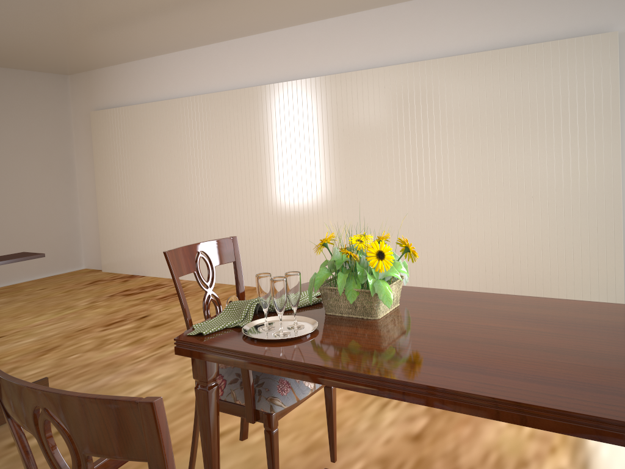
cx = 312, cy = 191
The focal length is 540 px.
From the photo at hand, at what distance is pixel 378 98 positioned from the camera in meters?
4.48

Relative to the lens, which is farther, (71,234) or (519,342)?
(71,234)

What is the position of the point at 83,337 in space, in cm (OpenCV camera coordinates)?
(-169, 108, 399)

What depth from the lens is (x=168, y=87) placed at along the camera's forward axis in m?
5.86

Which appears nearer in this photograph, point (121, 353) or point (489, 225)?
point (121, 353)

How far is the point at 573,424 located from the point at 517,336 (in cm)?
39

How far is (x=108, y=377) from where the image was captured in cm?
318

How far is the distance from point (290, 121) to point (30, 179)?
3442mm

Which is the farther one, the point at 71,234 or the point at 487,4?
the point at 71,234

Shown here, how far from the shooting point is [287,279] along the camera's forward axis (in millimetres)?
1410

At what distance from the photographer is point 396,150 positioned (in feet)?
14.5

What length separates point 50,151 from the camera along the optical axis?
21.5 feet

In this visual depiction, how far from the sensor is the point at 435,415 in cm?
250

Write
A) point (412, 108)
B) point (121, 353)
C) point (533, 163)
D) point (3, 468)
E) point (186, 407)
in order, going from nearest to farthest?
1. point (3, 468)
2. point (186, 407)
3. point (121, 353)
4. point (533, 163)
5. point (412, 108)

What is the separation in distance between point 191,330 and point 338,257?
17.5 inches

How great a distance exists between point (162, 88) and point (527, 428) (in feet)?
16.1

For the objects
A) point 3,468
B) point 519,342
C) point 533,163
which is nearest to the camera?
point 519,342

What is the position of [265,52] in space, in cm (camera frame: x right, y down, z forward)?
(-44, -132, 514)

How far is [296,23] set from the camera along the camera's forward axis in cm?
486

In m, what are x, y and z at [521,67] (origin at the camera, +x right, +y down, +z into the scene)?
(1.50, -0.89, 3.87)

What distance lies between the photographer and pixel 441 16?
4219 mm

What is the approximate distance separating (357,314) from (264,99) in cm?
384

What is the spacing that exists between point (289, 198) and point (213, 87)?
1462 millimetres
